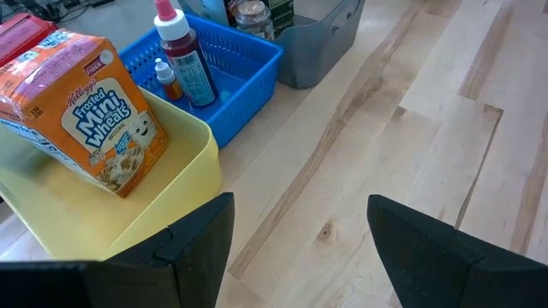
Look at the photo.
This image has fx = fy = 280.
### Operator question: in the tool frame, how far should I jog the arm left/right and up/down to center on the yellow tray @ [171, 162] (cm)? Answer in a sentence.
The in-plane displacement from the gripper axis to the yellow tray @ [171, 162] amounts to 11.3 cm left and 4.3 cm down.

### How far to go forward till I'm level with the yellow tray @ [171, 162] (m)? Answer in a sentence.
Depth-wise, along the approach, the yellow tray @ [171, 162] lies in front of the fingers by 0.155 m.

